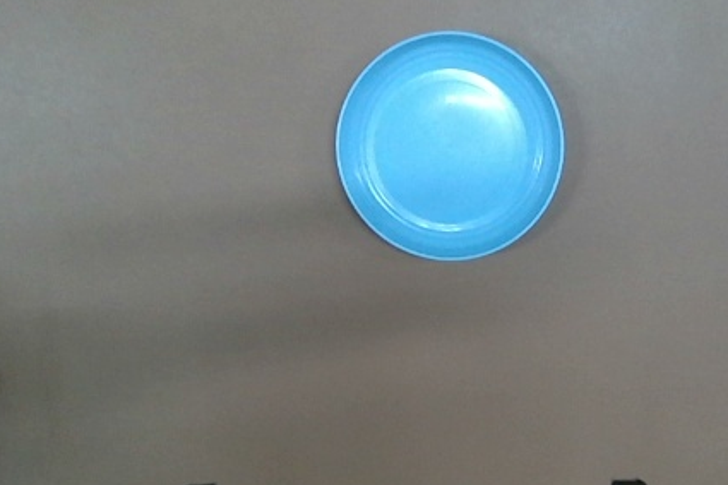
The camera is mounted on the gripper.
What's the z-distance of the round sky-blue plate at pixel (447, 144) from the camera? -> 59.0 cm.
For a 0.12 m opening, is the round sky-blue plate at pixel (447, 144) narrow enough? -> No.
